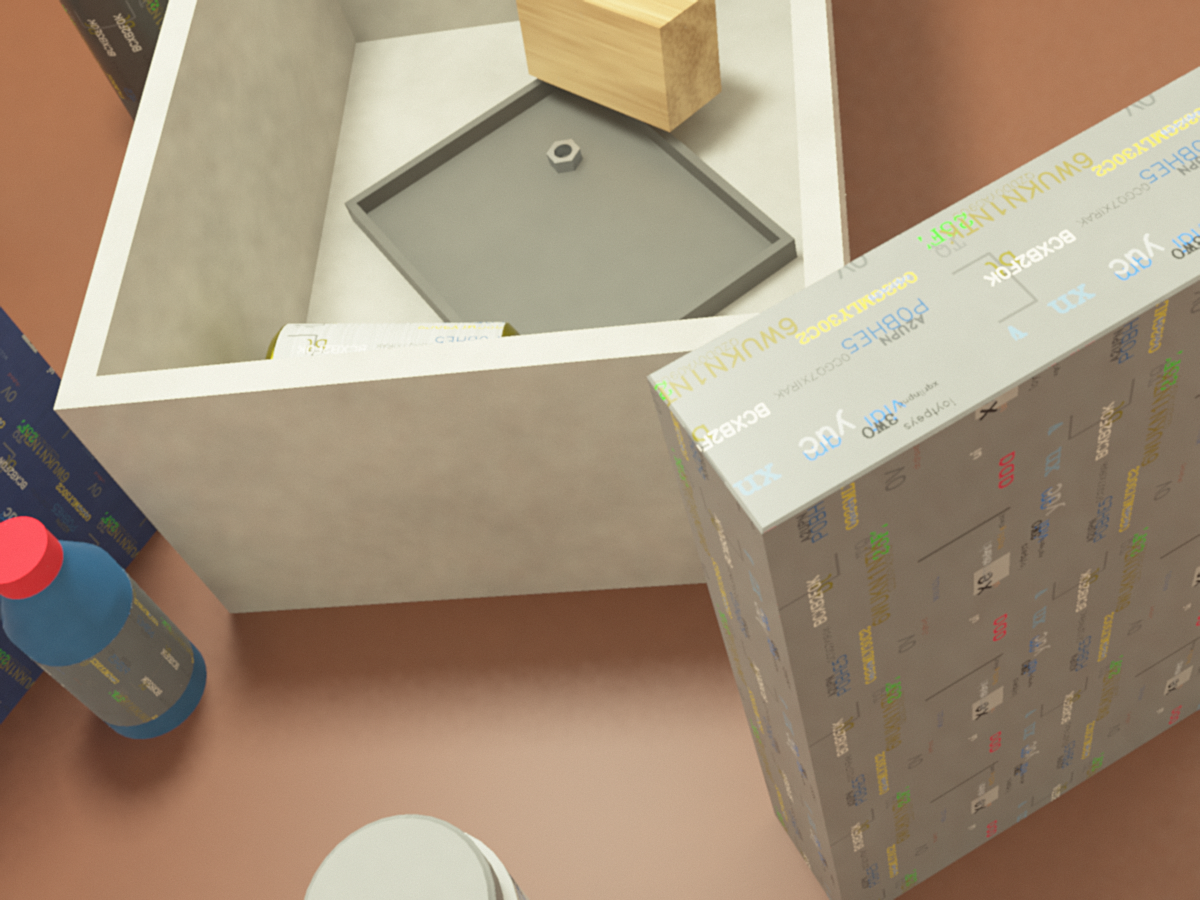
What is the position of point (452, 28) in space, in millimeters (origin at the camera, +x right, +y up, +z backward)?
(-89, 253, -912)

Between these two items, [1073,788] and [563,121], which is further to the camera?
[563,121]

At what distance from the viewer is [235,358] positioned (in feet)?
2.34

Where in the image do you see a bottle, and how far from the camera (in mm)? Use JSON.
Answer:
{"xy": [96, 631], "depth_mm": 618}

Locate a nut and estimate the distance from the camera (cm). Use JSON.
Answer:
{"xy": [562, 151], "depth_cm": 82.9}

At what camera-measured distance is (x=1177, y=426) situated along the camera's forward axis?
40.1cm

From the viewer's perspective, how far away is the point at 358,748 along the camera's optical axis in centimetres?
66.5

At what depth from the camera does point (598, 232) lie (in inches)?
31.34

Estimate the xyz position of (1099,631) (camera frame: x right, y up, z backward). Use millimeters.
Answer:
(159, -58, -483)

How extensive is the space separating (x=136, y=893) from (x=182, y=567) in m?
0.16

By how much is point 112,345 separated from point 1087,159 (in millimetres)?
386

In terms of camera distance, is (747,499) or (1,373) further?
(1,373)

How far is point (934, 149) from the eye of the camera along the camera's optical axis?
0.79 meters

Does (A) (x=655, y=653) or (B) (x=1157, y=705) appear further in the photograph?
(A) (x=655, y=653)

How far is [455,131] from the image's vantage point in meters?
0.84

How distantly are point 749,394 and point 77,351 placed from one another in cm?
33.8

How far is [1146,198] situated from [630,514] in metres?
0.30

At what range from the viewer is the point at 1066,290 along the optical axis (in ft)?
1.16

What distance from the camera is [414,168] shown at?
2.745 feet
